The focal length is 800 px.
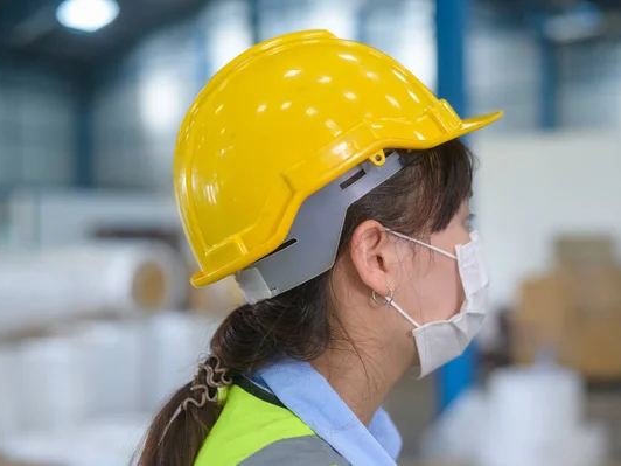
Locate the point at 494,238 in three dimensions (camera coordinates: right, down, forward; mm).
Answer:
(2197, 70, 9478)

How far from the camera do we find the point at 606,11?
12.8m

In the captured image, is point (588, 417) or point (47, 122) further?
point (47, 122)

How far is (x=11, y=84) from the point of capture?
16.6 meters

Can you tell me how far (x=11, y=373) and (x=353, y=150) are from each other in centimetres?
287

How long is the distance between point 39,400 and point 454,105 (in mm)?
2279

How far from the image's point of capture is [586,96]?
13.9m

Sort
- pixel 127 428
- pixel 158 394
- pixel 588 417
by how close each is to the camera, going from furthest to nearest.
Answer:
1. pixel 588 417
2. pixel 158 394
3. pixel 127 428

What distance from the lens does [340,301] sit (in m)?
1.10

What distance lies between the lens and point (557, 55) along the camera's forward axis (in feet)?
46.3

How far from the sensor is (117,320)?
14.7ft

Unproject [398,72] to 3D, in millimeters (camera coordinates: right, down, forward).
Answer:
(129, -234, 1161)

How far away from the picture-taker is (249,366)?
3.54 ft

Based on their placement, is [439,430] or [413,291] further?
[439,430]

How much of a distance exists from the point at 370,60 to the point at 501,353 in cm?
831

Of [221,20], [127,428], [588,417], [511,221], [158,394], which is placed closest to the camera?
[127,428]

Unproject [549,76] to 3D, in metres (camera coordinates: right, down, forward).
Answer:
(4.25, -2.78, 14.10)

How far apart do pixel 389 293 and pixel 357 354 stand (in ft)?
0.31

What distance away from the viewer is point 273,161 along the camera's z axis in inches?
41.0

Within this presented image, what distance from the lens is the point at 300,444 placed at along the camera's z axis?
93 cm

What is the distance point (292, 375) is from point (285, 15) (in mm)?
13525

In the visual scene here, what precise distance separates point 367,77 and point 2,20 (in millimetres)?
14855

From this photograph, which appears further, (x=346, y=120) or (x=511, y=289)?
(x=511, y=289)
